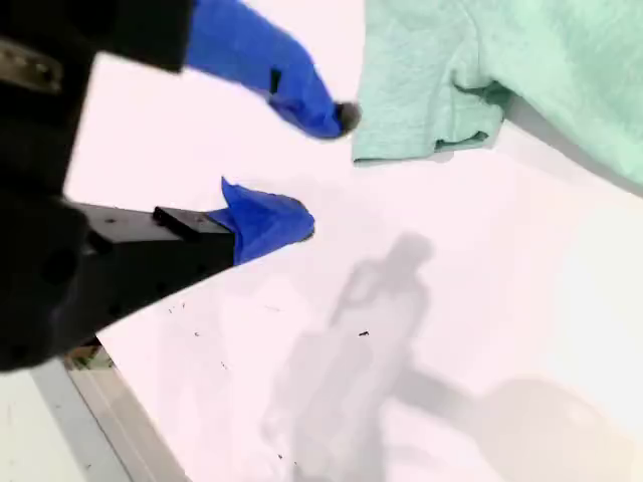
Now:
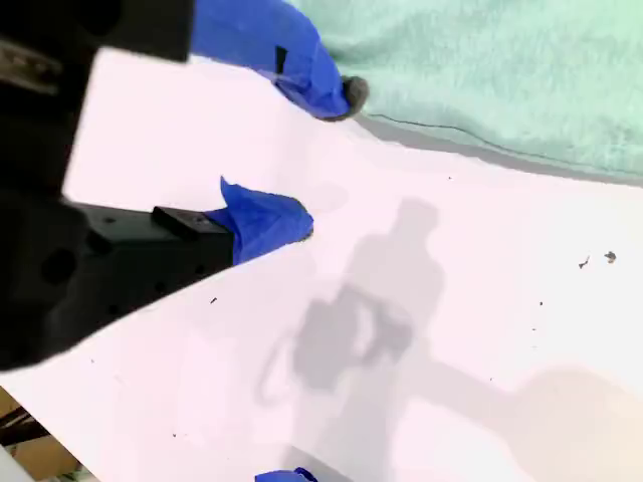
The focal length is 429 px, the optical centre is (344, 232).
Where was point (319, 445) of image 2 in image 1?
out of view
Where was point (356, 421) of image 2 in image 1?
out of view
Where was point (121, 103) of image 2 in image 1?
[314, 42]
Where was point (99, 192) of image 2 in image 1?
[267, 143]
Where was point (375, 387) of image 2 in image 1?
out of view
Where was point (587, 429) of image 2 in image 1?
out of view
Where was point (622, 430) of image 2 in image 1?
out of view
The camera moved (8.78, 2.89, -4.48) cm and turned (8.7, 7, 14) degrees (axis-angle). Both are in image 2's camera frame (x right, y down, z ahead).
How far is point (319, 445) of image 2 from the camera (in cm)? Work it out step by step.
Match in image 1: out of view, so can't triangulate
Depth by eye ~ 19.9 cm
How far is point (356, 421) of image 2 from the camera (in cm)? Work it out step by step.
Match in image 1: out of view, so can't triangulate
Depth by eye ~ 18.9 cm
